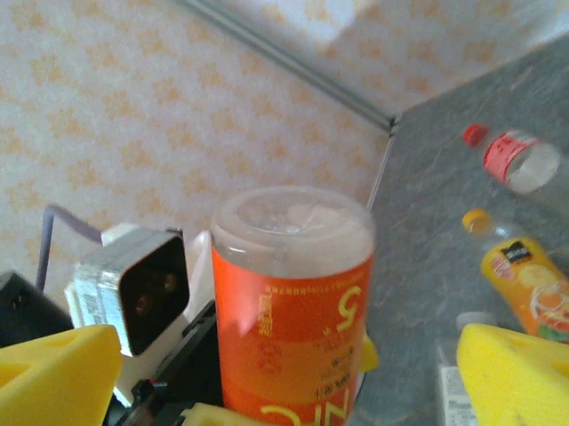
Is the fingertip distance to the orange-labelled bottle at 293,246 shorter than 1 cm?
Nope

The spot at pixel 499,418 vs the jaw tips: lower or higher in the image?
Lower

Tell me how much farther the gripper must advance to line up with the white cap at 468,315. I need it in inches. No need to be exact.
9 in

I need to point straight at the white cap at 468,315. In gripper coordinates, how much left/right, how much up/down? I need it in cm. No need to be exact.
Right 20 cm, down 20 cm

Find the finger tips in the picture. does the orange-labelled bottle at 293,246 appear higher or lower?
Higher

